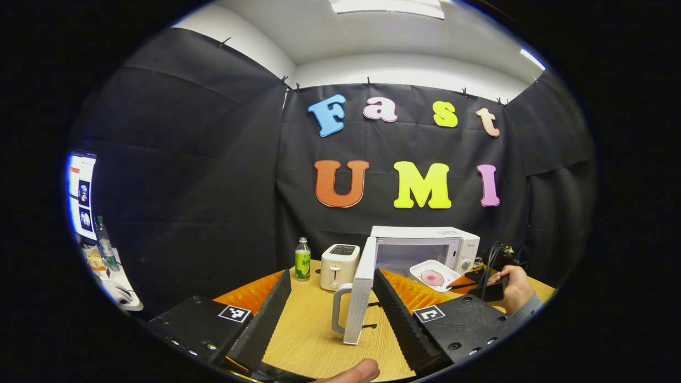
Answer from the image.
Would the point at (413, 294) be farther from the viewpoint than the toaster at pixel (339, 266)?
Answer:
no
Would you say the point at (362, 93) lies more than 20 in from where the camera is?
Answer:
yes
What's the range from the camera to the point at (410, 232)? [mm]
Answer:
598 mm
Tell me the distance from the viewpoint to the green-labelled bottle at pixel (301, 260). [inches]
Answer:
23.0 in
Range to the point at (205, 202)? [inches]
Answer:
23.6 in
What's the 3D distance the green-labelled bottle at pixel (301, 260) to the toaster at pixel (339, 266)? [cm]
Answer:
15.0 cm
